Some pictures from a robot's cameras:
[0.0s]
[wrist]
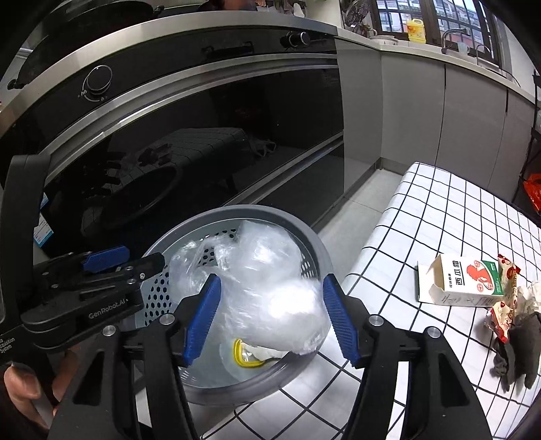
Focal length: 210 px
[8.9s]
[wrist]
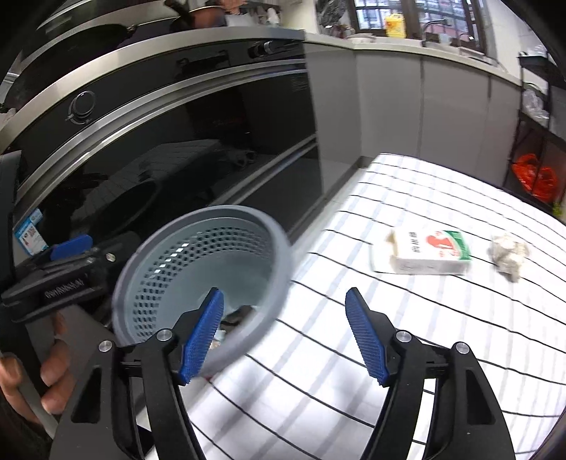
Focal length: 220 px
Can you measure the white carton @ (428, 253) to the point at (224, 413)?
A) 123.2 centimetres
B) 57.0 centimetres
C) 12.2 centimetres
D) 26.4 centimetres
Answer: D
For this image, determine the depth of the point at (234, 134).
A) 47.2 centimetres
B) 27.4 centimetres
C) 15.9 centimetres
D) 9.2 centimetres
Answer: A
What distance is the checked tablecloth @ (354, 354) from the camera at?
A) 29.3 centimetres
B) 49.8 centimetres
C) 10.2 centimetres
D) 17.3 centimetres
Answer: D
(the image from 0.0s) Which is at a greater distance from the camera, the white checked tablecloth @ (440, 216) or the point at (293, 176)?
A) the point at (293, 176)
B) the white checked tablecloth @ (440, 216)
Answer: A
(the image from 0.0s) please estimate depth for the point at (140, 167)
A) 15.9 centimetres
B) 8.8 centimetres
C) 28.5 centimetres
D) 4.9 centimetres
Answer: C
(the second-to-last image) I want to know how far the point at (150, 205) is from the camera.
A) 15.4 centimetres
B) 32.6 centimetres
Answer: B
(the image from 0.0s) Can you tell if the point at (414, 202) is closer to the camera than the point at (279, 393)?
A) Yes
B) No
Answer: B
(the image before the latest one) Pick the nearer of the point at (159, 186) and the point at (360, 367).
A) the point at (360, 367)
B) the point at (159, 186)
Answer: A
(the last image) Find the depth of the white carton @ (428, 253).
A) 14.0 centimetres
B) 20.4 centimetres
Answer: B
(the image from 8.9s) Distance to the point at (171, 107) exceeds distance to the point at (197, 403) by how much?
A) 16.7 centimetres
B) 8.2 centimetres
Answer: A
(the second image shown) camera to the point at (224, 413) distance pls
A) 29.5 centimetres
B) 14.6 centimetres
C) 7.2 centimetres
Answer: B
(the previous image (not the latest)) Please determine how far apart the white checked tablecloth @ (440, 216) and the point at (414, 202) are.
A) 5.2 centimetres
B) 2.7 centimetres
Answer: A
